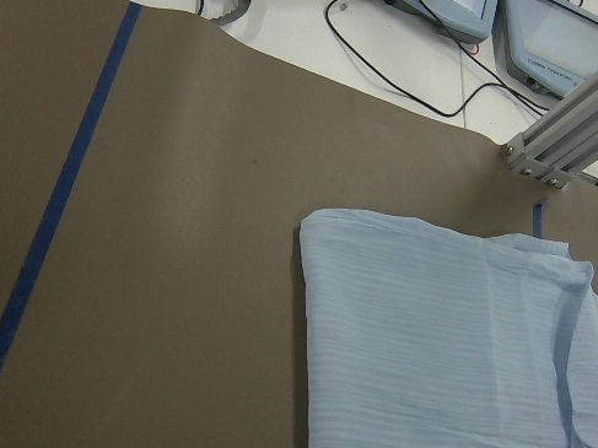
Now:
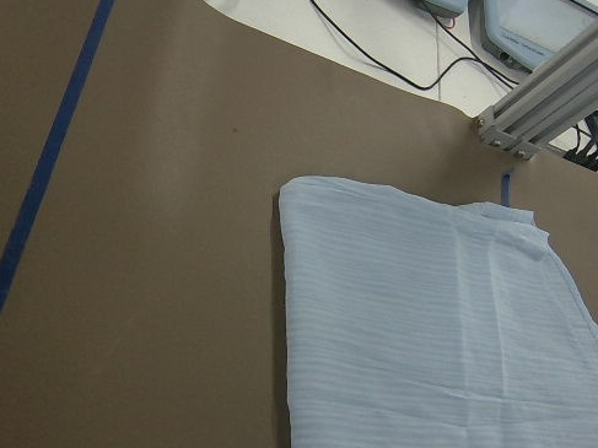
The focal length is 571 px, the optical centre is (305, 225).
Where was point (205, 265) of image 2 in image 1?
[222, 304]
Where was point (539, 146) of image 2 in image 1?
[572, 174]
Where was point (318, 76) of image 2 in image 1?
[340, 105]
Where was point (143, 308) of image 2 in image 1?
[156, 351]
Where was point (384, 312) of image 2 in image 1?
[412, 353]
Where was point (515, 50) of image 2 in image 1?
[541, 75]
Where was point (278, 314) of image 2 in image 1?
[298, 356]
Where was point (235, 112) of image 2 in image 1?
[254, 143]
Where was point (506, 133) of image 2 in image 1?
[537, 161]
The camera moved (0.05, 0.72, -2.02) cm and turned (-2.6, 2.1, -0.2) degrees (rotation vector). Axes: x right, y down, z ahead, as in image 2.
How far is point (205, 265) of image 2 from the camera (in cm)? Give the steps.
Match in image 1: (222, 304)
Lens distortion: small
Corrected for the turn = (222, 304) rotated by (2.6, -2.1, 0.2) degrees = (201, 278)
Parallax in y = 278 - 265 = 13 px
Pixels from centre = 278 - 225 = 53 px
Depth = (focal length × move down - pixels from centre × move ahead) / parallax = (571 × 0.72 - 53 × (-2.02)) / 13 = (411.12 - (-107.06)) / 13 = 518.18 / 13 = 39.9 cm
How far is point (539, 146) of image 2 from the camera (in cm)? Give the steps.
Match in image 1: (572, 174)
Lens distortion: small
Corrected for the turn = (572, 174) rotated by (2.6, -2.1, 0.2) degrees = (548, 150)
Parallax in x = 548 - 539 = 9 px, too small to triangulate
Estimated depth ≈ 57.9 cm
